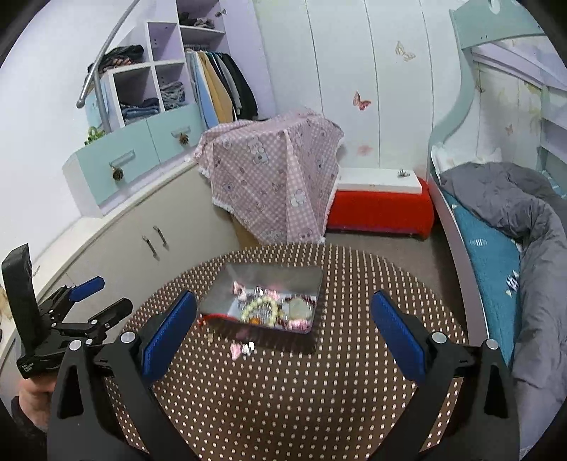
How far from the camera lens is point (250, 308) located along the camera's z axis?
1.015ft

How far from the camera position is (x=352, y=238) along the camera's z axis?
1.451 m

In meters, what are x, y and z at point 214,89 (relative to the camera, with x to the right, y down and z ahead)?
(-0.382, -0.795, 1.005)

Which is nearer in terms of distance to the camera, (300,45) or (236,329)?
(236,329)

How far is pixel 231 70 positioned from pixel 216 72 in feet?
0.509

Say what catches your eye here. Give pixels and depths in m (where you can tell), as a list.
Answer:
- pale bead bracelet (262, 309)
- dark open box (305, 284): 0.296 m
- round pendant (298, 309): 0.293 m
- grey quilt (525, 220)

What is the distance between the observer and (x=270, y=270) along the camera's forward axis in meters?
0.297

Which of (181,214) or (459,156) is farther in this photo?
(459,156)

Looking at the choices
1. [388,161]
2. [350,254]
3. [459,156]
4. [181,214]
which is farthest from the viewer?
[388,161]

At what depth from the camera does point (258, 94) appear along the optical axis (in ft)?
4.345

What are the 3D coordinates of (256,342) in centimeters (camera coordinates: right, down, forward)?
(-3.4, 14.2, 25.3)

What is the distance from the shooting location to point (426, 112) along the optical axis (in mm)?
1069

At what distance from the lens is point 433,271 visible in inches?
42.16

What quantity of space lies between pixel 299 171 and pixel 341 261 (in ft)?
1.965

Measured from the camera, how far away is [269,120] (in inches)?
46.45

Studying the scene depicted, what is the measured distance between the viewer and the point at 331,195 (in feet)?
4.316

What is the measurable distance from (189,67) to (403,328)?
54.23 inches

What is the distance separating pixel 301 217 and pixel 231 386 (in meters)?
0.780
